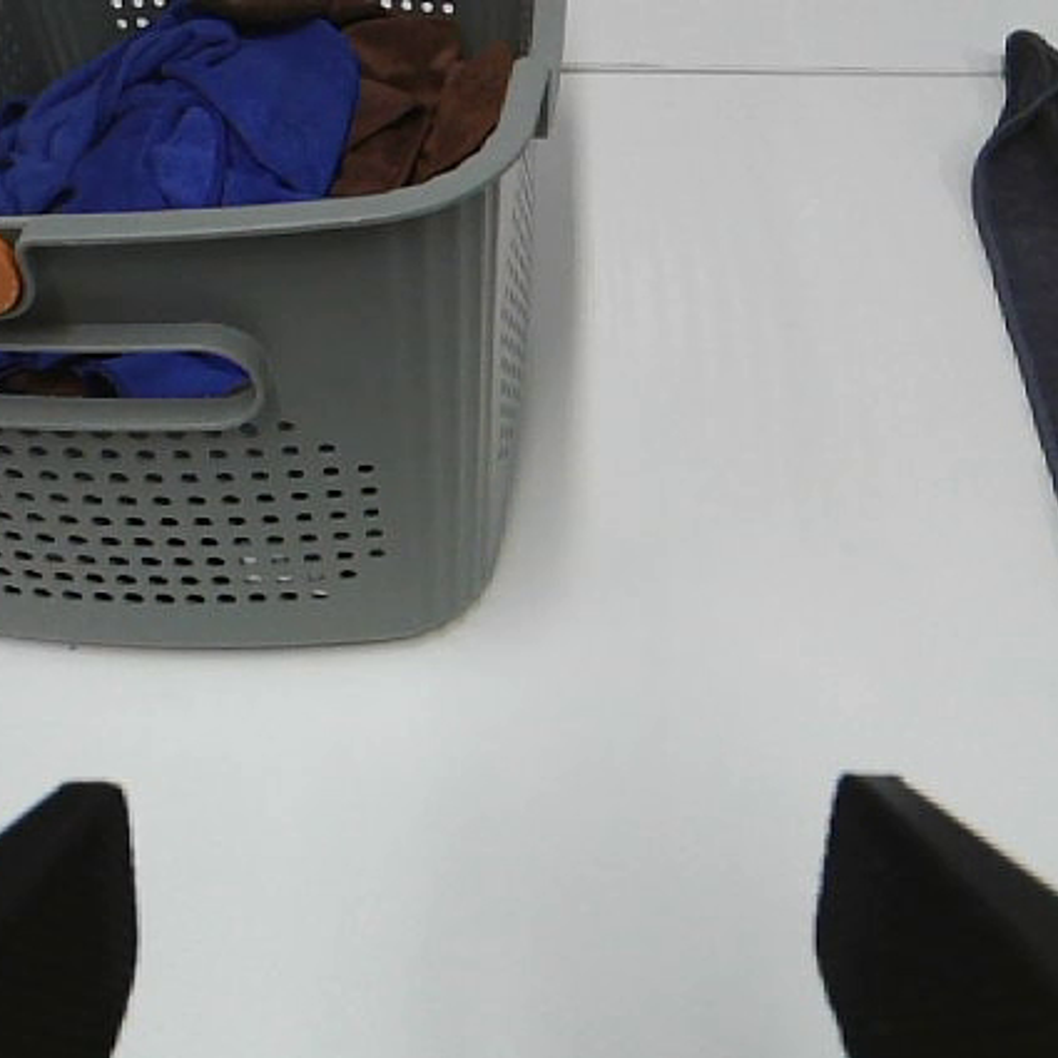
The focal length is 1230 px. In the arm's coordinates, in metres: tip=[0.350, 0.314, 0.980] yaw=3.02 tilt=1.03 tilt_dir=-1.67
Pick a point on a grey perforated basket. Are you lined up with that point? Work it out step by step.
Grey perforated basket: pixel (182, 474)
Going straight down, the gripper lands: below the picture
Offset right in the picture ≈ -0.086 m
Offset up in the picture ≈ 0.187 m
Picture right, in the arm's axes = (cos(yaw), sin(yaw)) = (cos(3.02), sin(3.02)) = (-0.993, 0.121)
Picture up, in the arm's axes = (-sin(yaw), cos(yaw)) = (-0.121, -0.993)
Move = offset right × picture right + offset up × picture up = -0.086 × (-0.993, 0.121) + 0.187 × (-0.121, -0.993) = (0.063, -0.196) m
Goal = tip + move = (0.350, 0.314) + (0.063, -0.196) = (0.413, 0.118) m
Distance to move = √(0.063² + (-0.196)²) = 0.206 m
Lined up (within 0.02 m)? 0.206 ≥ 0.02, so no
